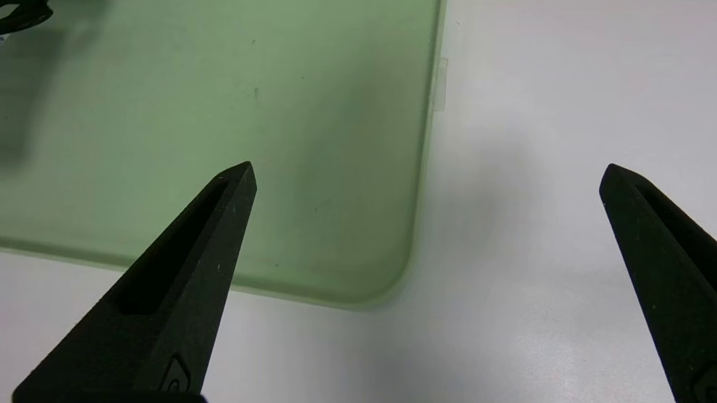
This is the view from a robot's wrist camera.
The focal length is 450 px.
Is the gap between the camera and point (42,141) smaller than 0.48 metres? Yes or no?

yes

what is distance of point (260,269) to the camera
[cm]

25.9 centimetres

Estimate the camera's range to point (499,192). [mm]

238 millimetres

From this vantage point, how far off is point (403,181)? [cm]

25.0 centimetres

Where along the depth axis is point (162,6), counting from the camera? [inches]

12.2 inches

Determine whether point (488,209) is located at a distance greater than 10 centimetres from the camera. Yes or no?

yes

